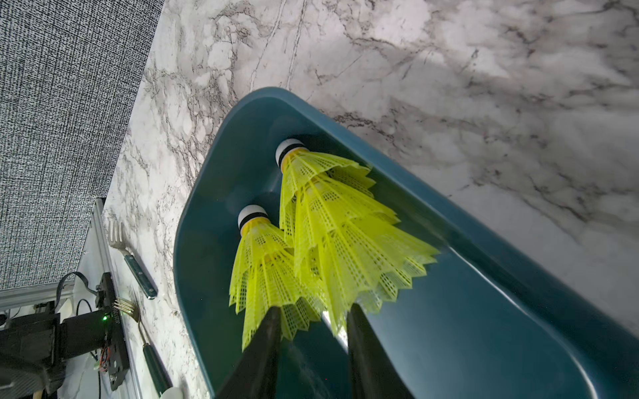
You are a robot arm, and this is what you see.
**Say how the jaws should travel, in their own frame, to arrive at the glossy rounded teal storage box at (489, 331). Roughly is fine.**
88mm right, then 19mm down, then 9mm forward

**With 20mm more along my pointing direction, would I still be short of the neon yellow shuttlecock at (265, 283)?**
yep

**Which way is the neon yellow shuttlecock at (265, 283) from the gripper, left or right?**
left

